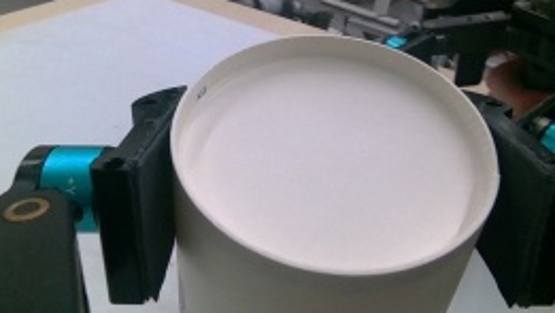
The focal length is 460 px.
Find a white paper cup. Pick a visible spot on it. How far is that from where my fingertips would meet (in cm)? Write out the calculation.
Where the fingertips would meet: pixel (313, 147), depth ~ 11.4 cm
White paper cup: pixel (334, 154), depth ~ 8.8 cm
Forward = object depth - fingertip depth = 8.8 - 11.4 = -2.6 cm
Right of the fingertips ~ 0.2 cm
Down from the fingertips ~ 0.0 cm
Total distance = sqrt(forward**2 + right**2 + down**2) = sqrt((-2.6)**2 + 0.2**2 + 0.0**2) = 2.6 cm
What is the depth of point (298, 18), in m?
2.045
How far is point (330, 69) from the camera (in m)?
0.107
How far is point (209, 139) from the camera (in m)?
0.088
